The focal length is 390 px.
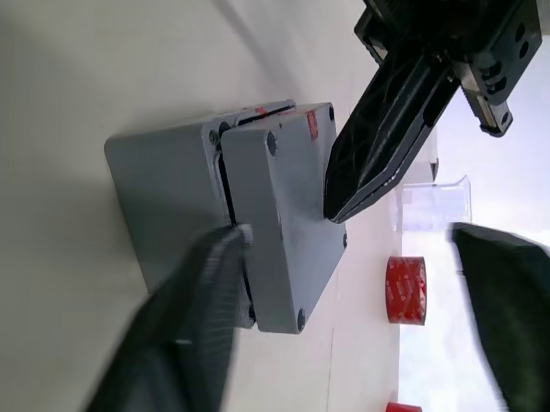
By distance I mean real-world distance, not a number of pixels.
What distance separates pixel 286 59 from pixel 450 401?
741 millimetres

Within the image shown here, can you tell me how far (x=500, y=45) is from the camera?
4.82 inches

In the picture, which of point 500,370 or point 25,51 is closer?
point 500,370

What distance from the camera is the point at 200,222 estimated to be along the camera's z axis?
0.378 feet

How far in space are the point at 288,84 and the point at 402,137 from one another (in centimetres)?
13.5

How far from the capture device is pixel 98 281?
120 millimetres

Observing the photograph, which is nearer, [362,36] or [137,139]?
[137,139]

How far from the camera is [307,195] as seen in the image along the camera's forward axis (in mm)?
139

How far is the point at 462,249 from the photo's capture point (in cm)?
9.5

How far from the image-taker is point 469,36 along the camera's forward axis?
0.406 feet

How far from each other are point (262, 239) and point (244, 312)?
26mm

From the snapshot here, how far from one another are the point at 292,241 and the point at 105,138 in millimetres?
67

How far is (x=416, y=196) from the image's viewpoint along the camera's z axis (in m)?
0.60

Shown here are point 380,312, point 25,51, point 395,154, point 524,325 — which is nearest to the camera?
point 524,325

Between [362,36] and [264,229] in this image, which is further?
[362,36]

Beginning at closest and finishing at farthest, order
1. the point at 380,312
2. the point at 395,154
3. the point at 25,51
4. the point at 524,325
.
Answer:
the point at 524,325, the point at 25,51, the point at 395,154, the point at 380,312

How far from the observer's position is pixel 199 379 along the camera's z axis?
6.6cm

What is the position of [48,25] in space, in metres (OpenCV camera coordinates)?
(-0.065, -0.051, 0.113)

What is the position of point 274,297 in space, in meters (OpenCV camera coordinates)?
(0.000, 0.029, 0.123)

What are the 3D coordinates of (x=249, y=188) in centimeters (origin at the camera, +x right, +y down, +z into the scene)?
(-0.7, -0.5, 11.2)

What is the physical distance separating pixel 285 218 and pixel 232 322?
0.134 feet

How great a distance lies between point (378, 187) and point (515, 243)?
0.246 feet

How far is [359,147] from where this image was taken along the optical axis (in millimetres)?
144
